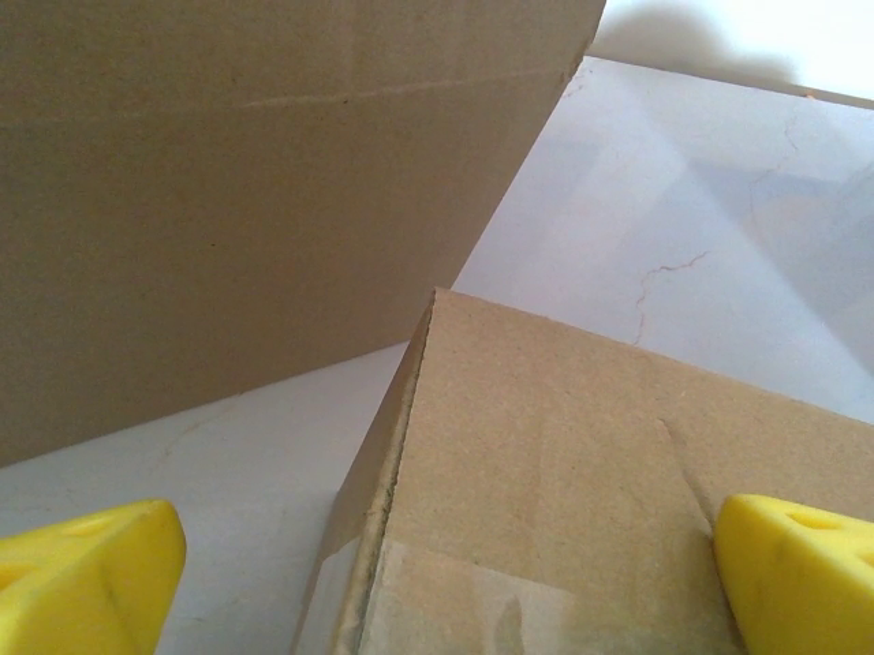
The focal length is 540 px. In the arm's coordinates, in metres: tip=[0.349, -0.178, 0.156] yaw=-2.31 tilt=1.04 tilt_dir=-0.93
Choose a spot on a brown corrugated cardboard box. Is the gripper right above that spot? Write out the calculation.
Brown corrugated cardboard box: pixel (541, 476)
Spot straight below the gripper: (446, 526)
Offset right in the picture ~ 0.014 m
Offset up in the picture ~ 0.006 m
Picture right, in the arm's axes = (cos(yaw), sin(yaw)) = (cos(-2.31), sin(-2.31)) = (-0.674, -0.739)
Picture up, in the arm's axes = (-sin(yaw), cos(yaw)) = (0.739, -0.674)
Move = offset right * picture right + offset up * picture up = 0.014 * (-0.674, -0.739) + 0.006 * (0.739, -0.674) = (-0.005, -0.014) m
Goal = tip + move = (0.349, -0.178) + (-0.005, -0.014) = (0.344, -0.192) m
Distance to move = sqrt((-0.005)**2 + (-0.014)**2) = 0.015 m
Lined up (within 0.02 m)? 0.015 < 0.02, so yes
